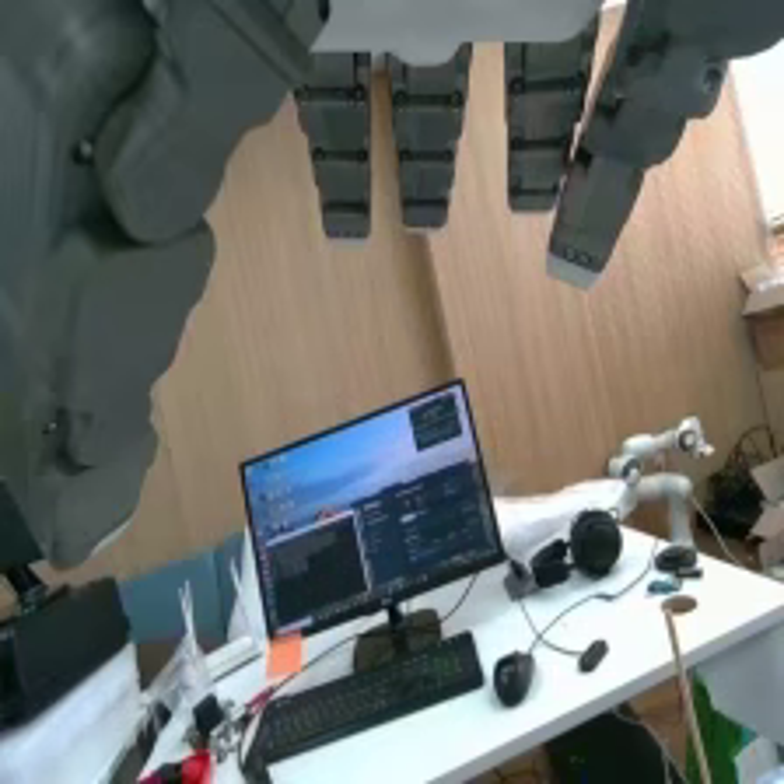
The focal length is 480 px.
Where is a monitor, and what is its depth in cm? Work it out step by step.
Pixel: (379, 509)
Opposite edges: (255, 556), (485, 470)
Size in the image = √((485 − 255)² + (556 − 470)²) = 246 px
True size ≈ 53.5 cm
Depth = focal length × true size ÷ size in the image = 480 × 53.5 ÷ 246 = 104.4 cm
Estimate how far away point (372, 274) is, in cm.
288.2
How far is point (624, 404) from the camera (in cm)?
284.1
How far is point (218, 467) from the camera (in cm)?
271.5
